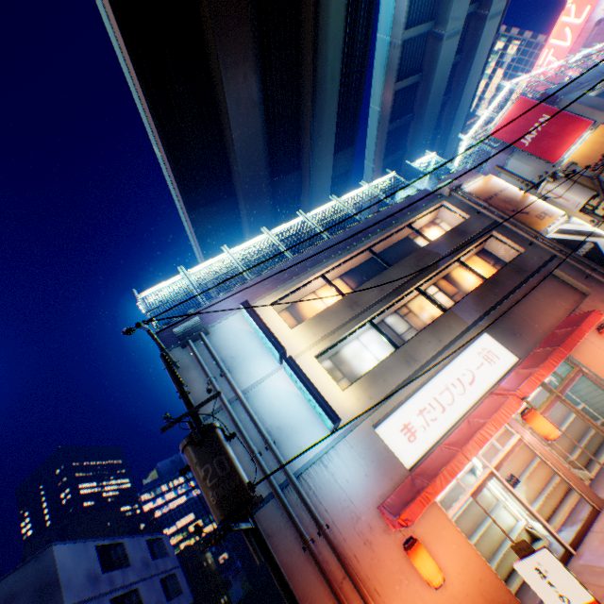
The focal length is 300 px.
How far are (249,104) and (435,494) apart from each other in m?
22.3

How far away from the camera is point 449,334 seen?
1145cm

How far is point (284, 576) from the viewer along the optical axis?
5.63 meters

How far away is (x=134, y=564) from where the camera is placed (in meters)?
21.2

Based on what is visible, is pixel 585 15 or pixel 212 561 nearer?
pixel 585 15

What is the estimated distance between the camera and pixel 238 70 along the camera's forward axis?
58.4 feet

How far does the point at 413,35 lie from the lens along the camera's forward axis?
2394cm

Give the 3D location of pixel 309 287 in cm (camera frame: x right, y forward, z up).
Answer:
(32, 1359, 66)

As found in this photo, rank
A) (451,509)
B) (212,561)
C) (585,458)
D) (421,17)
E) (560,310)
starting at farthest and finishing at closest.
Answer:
1. (212,561)
2. (421,17)
3. (560,310)
4. (585,458)
5. (451,509)

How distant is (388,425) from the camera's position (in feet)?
32.0

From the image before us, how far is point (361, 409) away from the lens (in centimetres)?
983

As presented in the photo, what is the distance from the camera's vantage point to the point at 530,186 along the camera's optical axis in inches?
511

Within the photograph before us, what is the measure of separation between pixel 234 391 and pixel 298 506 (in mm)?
3753

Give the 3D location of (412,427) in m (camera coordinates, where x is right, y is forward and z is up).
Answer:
(3.57, 9.72, -4.02)

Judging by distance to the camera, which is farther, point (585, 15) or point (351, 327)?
point (585, 15)

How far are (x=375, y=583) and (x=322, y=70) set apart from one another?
26728 mm

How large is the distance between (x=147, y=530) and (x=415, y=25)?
281 ft

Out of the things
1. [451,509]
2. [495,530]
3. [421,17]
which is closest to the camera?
[451,509]

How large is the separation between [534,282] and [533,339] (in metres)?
2.81

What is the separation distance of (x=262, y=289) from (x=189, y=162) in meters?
14.3

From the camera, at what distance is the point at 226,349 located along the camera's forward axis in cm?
1107

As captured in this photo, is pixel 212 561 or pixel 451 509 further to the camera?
pixel 212 561

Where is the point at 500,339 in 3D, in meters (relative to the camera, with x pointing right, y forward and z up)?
(7.67, 11.66, -1.44)
